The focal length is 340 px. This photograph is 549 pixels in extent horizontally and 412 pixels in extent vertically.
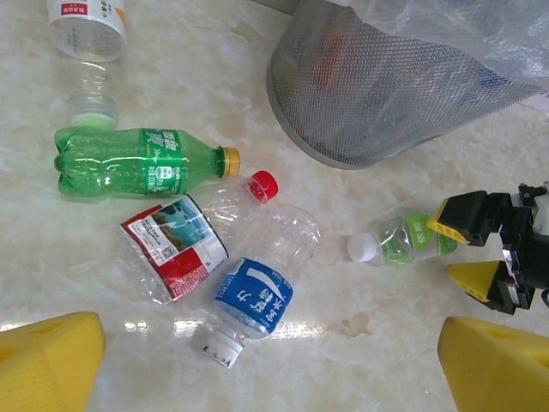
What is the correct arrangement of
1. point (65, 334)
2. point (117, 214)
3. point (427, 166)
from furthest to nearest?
point (427, 166) > point (117, 214) > point (65, 334)

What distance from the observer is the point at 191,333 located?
0.32m

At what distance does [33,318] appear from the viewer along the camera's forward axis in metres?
0.28

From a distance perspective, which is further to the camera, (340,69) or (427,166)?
(427,166)

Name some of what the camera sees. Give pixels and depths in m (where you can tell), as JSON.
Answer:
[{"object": "green bottle", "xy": [137, 163], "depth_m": 0.283}, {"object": "red-label bottle", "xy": [176, 245], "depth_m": 0.306}, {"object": "clear white-label bottle", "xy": [86, 39]}, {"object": "blue-label bottle", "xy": [253, 296], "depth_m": 0.294}]

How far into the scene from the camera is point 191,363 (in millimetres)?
315

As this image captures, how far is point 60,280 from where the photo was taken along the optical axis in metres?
0.29

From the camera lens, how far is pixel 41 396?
7.0 centimetres

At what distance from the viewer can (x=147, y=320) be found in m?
0.31

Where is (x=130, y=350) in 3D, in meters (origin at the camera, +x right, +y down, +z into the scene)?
(-0.123, 0.126, 0.297)

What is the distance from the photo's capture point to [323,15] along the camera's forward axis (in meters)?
0.31

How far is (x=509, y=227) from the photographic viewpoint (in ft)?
1.12

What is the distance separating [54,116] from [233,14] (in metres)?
0.26

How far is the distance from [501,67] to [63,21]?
35.0 centimetres

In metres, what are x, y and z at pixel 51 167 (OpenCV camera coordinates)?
(-0.200, -0.038, 0.309)

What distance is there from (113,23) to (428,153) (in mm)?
462

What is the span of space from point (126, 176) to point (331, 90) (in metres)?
0.21

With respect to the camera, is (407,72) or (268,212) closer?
(407,72)
